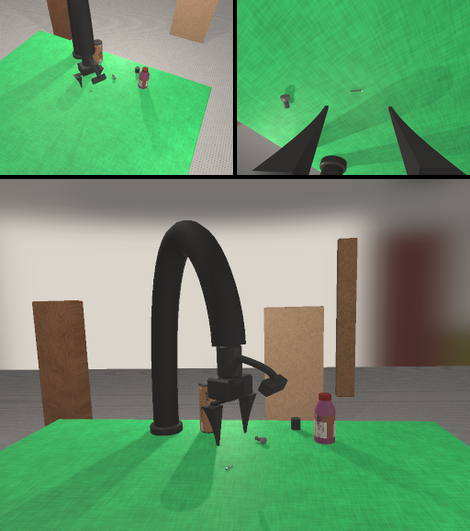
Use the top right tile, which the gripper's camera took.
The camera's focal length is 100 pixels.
Question: Compute the distance from the fingertips to the bolt at pixel x=357, y=90. (in cm) No need to be exact. Digits only.
Answer: 7

